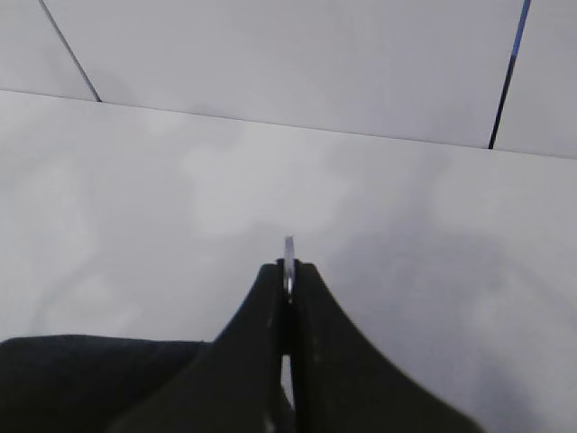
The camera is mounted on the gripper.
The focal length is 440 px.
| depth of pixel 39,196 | 40.1 centimetres |
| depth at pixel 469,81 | 31.9 centimetres |
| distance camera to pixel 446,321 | 26.7 centimetres |
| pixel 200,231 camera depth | 34.6 centimetres |
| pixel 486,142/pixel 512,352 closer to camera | pixel 512,352 |
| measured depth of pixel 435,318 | 26.9 centimetres |
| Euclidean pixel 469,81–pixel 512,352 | 18.3 centimetres |
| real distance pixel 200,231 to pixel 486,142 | 23.7 centimetres |
